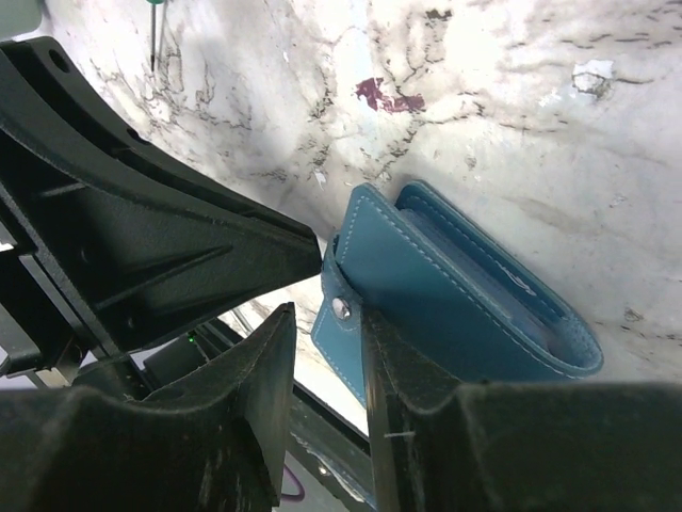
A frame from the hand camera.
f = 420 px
[INFO] the green-handled screwdriver side-to-side offset relative to the gripper: 9.4 cm left
[INFO] tool tip to the card holder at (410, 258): 4.3 cm
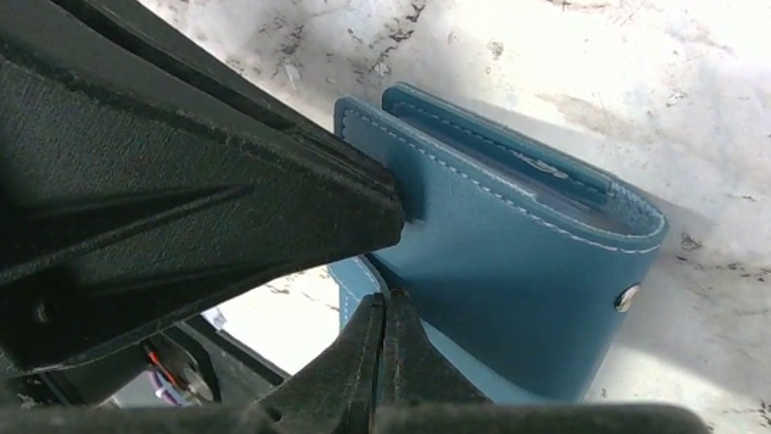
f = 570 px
[INFO] the card holder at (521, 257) side-to-side offset relative to the gripper: 2.8 cm right
[INFO] tool tip to the silver snap: 6.2 cm
